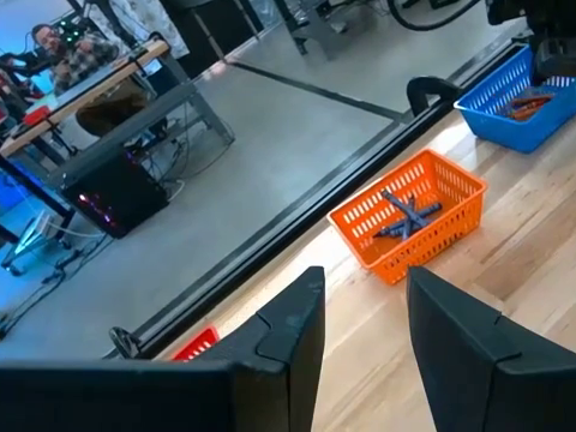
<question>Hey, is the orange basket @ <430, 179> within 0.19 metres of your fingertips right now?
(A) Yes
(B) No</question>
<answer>B</answer>
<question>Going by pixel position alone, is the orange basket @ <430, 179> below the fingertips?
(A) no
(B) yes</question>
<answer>A</answer>
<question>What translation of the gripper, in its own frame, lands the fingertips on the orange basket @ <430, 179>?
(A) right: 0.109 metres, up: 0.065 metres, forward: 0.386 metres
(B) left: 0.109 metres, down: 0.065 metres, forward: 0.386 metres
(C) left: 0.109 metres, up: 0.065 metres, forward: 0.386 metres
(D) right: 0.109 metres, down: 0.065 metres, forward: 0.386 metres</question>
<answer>D</answer>
